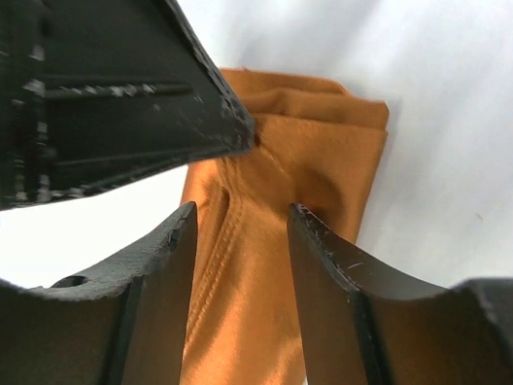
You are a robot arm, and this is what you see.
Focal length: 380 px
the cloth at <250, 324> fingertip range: 5 cm
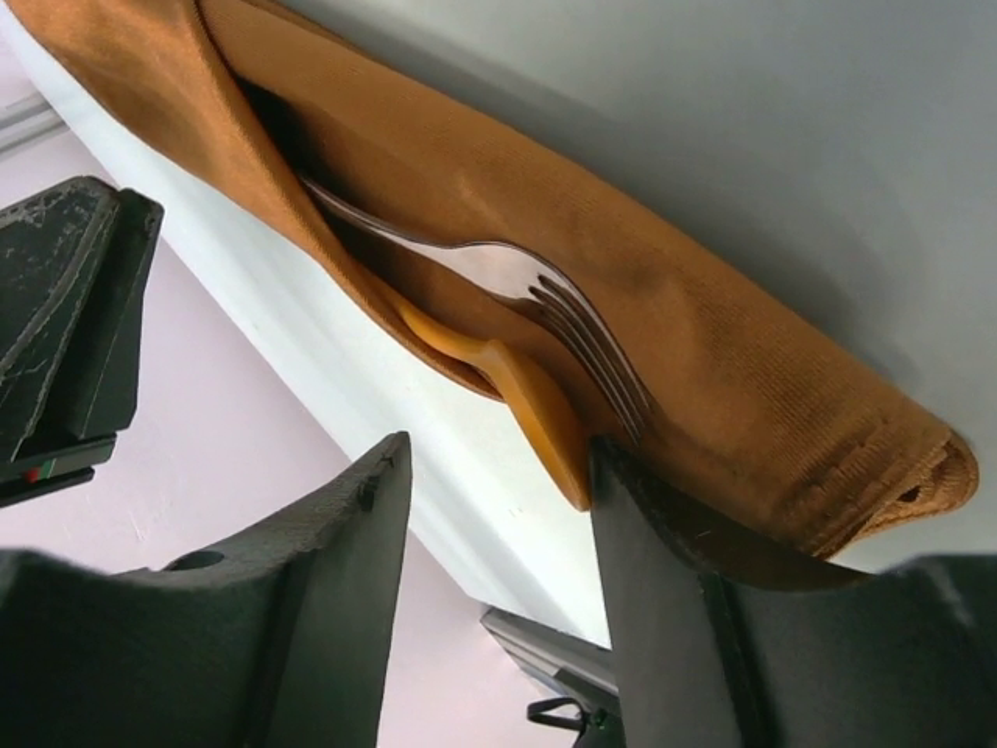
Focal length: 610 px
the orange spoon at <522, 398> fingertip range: 2 cm
